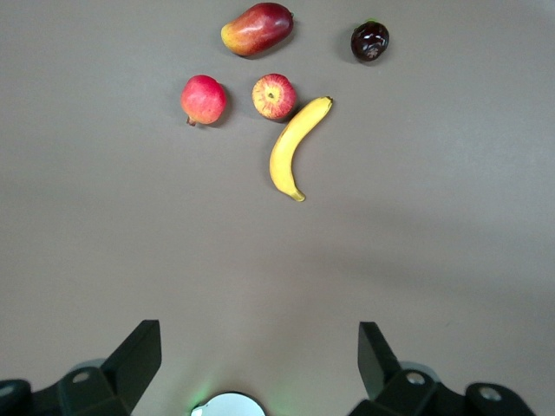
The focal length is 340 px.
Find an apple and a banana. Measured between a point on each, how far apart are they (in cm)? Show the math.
Apple: pixel (274, 94), depth ≈ 54.8 cm
Banana: pixel (310, 114), depth ≈ 57.6 cm
Difference in the image plane ≈ 6.7 cm
Depth difference = 57.6 - 54.8 = 2.8 cm
Straight-line distance = √(difference in the image plane² + depth difference²) = √(6.7² + 2.8²) = 7.3 cm
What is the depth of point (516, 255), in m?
0.63
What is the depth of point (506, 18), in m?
0.56
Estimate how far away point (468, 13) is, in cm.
56.3
